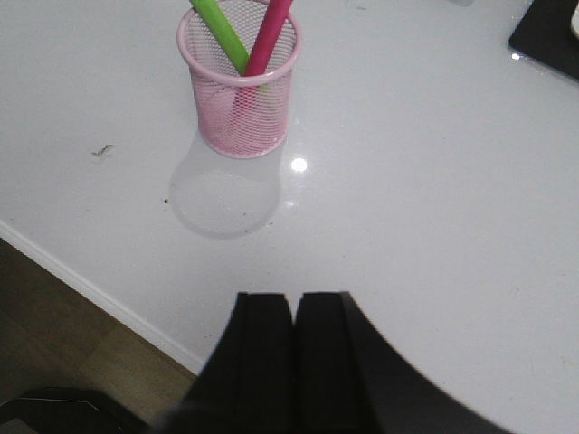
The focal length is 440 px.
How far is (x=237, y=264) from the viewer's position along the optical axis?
1.125ft

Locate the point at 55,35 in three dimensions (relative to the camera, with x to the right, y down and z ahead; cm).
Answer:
(-22.4, -16.6, 43.7)

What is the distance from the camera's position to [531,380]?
0.32 m

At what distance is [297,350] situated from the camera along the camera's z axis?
3.78 inches

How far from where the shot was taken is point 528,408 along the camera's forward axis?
0.31 meters

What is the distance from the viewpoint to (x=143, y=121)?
0.40 meters

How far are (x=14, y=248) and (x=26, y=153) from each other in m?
0.08

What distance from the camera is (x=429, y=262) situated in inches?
13.94

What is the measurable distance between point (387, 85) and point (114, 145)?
26.0 centimetres

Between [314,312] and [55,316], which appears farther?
[55,316]

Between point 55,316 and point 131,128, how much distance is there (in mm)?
793

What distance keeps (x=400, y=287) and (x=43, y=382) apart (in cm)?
91.0

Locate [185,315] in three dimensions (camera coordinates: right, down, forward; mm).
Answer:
(-73, 79, 323)

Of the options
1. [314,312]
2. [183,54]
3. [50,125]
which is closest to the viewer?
[314,312]

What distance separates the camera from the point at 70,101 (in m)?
0.40

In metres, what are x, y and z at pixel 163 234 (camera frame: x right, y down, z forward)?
(-0.097, 0.022, 0.350)

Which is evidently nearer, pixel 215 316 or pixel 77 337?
pixel 215 316

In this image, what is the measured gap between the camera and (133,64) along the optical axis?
427mm

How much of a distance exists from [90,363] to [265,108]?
2.838ft

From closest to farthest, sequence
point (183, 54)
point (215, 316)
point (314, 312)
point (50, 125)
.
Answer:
1. point (314, 312)
2. point (183, 54)
3. point (215, 316)
4. point (50, 125)

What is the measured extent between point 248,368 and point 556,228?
37.3 cm

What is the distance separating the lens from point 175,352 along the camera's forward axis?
1.025 feet

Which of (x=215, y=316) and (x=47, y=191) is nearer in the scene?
(x=215, y=316)
